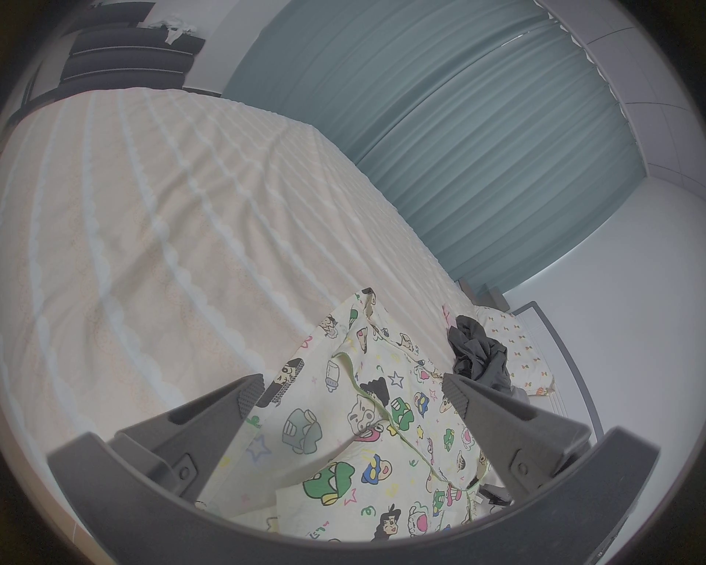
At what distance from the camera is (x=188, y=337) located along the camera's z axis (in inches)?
5.25

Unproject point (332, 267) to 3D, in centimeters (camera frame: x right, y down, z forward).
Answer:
(-3.5, -2.6, 34.1)

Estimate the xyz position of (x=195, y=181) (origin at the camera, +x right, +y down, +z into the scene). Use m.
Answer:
(-0.231, -0.148, 0.211)

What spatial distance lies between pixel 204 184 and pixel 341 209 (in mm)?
362

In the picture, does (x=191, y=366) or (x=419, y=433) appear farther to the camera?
(x=419, y=433)

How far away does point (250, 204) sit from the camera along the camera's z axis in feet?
0.90

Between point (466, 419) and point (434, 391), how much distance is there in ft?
1.13

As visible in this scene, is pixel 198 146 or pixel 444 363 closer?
pixel 198 146

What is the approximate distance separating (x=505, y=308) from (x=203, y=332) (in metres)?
1.80

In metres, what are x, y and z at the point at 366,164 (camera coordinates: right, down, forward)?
(0.114, -0.882, 1.289)

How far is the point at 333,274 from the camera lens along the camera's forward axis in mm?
333

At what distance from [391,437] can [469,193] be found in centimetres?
153.4

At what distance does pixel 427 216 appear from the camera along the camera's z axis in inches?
53.63

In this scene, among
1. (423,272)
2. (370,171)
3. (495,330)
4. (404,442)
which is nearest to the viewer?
(404,442)

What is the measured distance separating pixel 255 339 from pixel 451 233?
1552 millimetres

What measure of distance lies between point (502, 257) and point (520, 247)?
18.7 centimetres

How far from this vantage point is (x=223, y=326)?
0.16 metres

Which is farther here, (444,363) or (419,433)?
(444,363)

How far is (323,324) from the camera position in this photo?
249mm

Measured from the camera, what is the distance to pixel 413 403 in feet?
0.86

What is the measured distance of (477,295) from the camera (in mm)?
1592

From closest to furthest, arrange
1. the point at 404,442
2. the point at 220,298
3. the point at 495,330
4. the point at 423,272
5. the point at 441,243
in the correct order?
the point at 220,298, the point at 404,442, the point at 423,272, the point at 495,330, the point at 441,243

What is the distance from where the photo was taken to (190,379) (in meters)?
0.12
